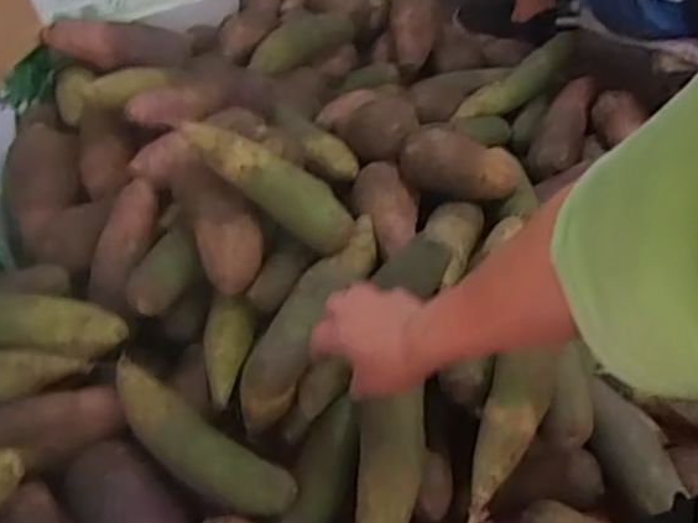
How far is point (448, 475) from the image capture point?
71.9 cm

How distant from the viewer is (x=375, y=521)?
2.278ft

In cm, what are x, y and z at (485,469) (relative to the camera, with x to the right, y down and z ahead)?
(11.3, 17.2, 65.0)

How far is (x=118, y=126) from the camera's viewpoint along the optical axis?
961 millimetres

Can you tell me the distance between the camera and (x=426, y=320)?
517 mm

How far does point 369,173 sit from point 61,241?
0.34 metres

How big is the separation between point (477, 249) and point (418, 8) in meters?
0.61

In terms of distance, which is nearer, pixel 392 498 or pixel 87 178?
pixel 392 498

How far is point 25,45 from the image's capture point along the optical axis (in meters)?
1.04

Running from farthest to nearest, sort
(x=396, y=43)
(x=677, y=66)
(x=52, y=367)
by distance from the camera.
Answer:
1. (x=396, y=43)
2. (x=677, y=66)
3. (x=52, y=367)

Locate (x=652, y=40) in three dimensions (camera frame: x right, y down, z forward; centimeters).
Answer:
(38.8, -28.3, 101.2)

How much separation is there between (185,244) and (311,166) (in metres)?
0.19

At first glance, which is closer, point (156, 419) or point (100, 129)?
point (156, 419)

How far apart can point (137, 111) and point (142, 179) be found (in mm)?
93

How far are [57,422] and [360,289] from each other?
11.72 inches

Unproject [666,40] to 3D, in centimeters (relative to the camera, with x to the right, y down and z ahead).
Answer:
(40.3, -28.2, 100.6)

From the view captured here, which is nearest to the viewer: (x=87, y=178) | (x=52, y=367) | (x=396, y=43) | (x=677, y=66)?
(x=52, y=367)

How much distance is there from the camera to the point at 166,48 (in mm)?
1075

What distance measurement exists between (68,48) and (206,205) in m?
0.42

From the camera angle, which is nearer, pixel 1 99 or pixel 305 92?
pixel 1 99

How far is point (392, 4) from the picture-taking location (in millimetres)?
1268

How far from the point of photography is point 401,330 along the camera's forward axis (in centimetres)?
53.1

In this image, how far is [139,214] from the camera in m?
0.81
